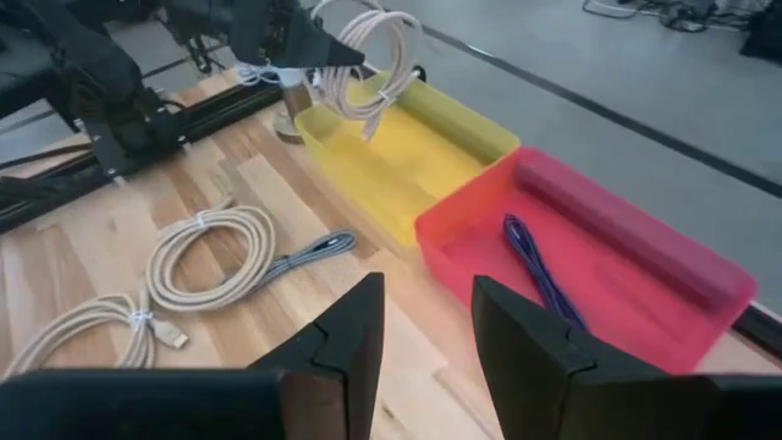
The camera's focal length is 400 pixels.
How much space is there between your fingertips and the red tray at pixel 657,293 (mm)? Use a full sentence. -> The distance from the fingertips to the red tray at pixel 657,293 is 391 mm.
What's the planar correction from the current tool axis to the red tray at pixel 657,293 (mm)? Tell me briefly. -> Move 255 mm right and 151 mm down.
